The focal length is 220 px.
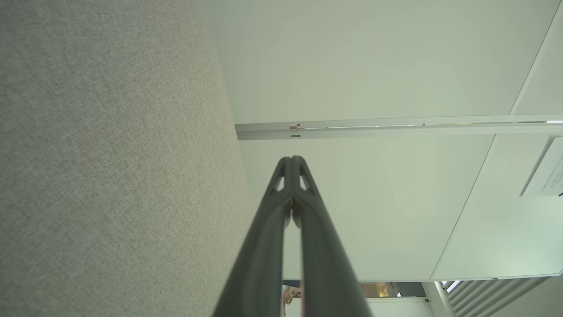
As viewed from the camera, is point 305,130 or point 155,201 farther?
point 305,130

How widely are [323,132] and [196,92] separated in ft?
1.85

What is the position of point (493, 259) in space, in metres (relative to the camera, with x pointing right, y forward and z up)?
(1.087, 1.043, -0.567)

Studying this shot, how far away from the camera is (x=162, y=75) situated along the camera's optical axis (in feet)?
0.72

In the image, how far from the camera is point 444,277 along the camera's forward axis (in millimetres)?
1149

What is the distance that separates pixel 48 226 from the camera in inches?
4.76

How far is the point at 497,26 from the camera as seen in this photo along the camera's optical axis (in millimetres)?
542

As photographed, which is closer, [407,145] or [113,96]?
[113,96]

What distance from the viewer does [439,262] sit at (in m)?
1.10

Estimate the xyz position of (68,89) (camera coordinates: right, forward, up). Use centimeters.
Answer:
(-13.8, 13.1, 3.9)

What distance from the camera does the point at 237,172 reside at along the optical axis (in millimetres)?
462

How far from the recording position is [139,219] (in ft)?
0.62

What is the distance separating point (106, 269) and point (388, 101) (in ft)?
2.51

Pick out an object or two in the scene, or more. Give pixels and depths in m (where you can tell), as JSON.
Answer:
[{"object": "aluminium rail", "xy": [395, 125], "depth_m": 0.732}, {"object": "printed notice", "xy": [548, 170]}]

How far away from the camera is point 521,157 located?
74.7 centimetres

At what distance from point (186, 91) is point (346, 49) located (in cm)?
52.3

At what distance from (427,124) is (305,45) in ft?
1.59

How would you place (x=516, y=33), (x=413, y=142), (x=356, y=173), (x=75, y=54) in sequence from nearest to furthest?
(x=75, y=54) → (x=516, y=33) → (x=413, y=142) → (x=356, y=173)
